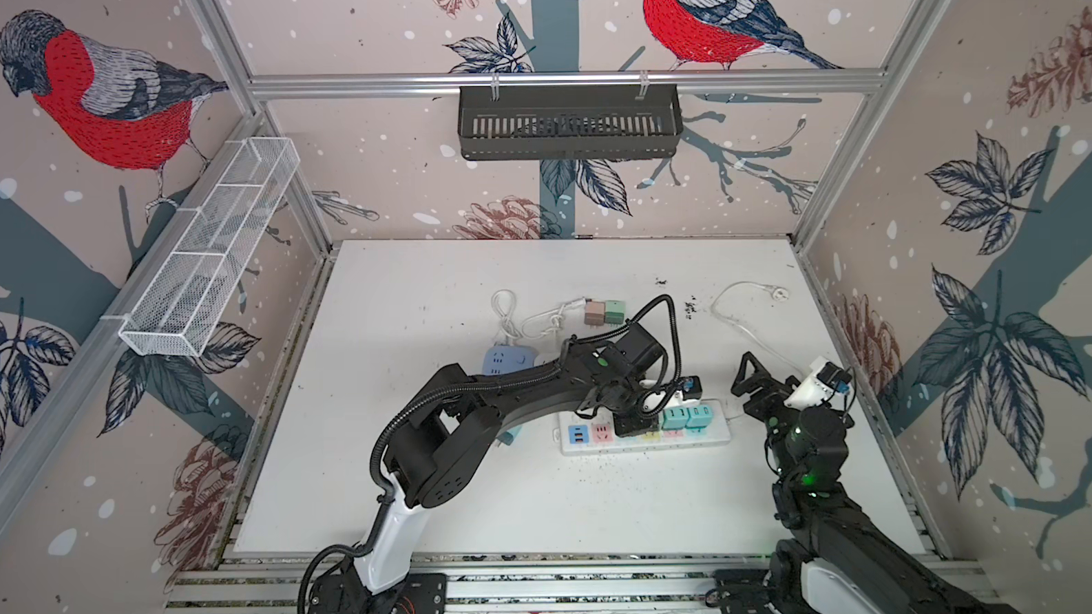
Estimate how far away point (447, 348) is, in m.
1.038
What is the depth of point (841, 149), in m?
1.063
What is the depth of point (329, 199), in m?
1.181
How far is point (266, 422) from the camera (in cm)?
99.2
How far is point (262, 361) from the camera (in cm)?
103.4
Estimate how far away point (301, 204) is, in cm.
115.0
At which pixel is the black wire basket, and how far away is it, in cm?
(537, 123), 107.6 cm
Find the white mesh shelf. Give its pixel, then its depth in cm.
(250, 172), 92.6 cm
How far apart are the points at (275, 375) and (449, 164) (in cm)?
58.7
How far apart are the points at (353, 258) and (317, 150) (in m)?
0.273
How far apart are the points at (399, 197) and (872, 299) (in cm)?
103.9
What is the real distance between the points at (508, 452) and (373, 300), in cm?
44.7
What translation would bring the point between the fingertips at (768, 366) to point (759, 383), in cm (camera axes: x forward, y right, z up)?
-8.5, -5.2, -1.2
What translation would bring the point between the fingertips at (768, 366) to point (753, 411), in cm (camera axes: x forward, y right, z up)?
-7.1, -5.5, -5.9
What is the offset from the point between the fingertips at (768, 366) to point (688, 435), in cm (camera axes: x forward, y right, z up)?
3.6, -12.4, -12.8
